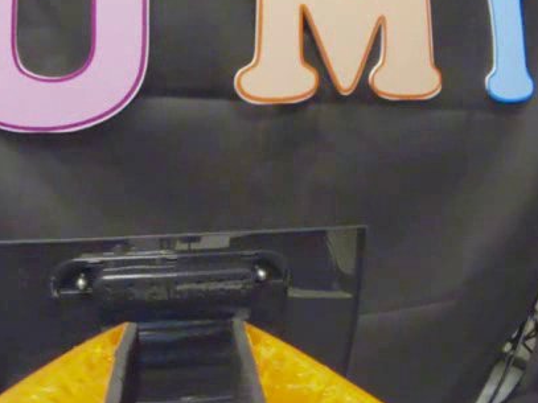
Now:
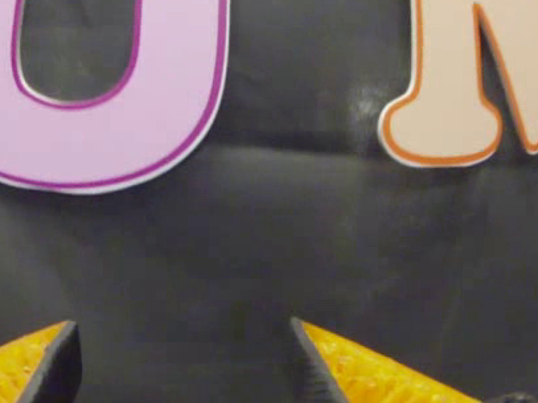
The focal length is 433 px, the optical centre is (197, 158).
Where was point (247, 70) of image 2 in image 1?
[161, 53]
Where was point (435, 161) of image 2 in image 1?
[272, 100]
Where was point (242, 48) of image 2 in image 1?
[156, 41]
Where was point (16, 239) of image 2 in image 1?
[22, 167]
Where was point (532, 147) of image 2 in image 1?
[344, 90]
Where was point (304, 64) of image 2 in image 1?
[193, 49]
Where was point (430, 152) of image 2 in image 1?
[267, 95]
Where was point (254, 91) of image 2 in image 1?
[166, 65]
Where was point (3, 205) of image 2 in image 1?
[9, 145]
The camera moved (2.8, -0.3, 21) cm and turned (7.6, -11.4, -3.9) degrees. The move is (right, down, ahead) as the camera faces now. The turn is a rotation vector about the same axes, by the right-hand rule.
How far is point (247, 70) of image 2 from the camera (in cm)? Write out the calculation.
Same point in image 1: (161, 53)
Lens distortion: too large to triangulate
Depth ~ 28.1 cm
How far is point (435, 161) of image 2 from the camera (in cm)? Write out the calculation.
Same point in image 1: (272, 100)
Lens distortion: too large to triangulate
Depth ~ 26.4 cm
